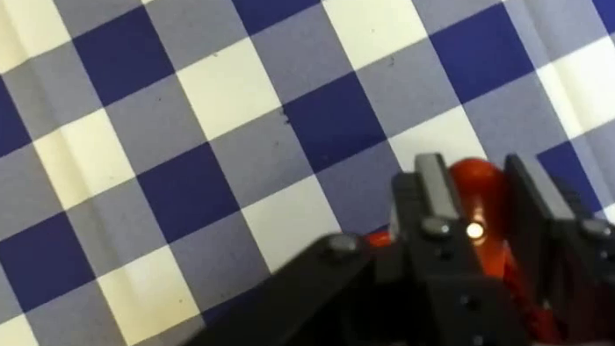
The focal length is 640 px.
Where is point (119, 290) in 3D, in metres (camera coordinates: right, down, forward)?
(-0.100, 0.062, 0.360)

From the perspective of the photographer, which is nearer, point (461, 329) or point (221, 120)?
point (461, 329)

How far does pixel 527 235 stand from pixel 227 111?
9.22 inches

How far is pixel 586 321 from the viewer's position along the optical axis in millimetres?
113

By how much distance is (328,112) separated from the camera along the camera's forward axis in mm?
347

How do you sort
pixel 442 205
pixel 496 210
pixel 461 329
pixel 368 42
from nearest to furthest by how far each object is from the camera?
pixel 461 329
pixel 442 205
pixel 496 210
pixel 368 42

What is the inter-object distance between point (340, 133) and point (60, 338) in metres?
0.186

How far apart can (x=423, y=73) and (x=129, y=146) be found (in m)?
0.164

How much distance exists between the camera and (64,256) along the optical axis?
1.188ft

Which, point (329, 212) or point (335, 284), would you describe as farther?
point (329, 212)

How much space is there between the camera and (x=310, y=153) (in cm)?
34.9

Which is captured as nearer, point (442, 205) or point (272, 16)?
point (442, 205)

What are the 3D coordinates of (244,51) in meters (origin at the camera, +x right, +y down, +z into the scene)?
(-0.034, -0.066, 0.350)

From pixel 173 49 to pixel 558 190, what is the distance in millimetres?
257

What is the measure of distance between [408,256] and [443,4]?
0.250 meters

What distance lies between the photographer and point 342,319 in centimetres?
11.0

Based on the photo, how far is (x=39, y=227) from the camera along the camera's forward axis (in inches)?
14.28

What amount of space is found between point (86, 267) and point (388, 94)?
188mm

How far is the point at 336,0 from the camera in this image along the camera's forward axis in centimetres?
34.4

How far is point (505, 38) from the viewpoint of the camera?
338mm

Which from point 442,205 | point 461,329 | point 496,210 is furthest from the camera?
point 496,210

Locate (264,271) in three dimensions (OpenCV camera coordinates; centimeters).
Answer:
(-2.3, 5.3, 35.4)

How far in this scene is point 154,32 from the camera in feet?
1.159
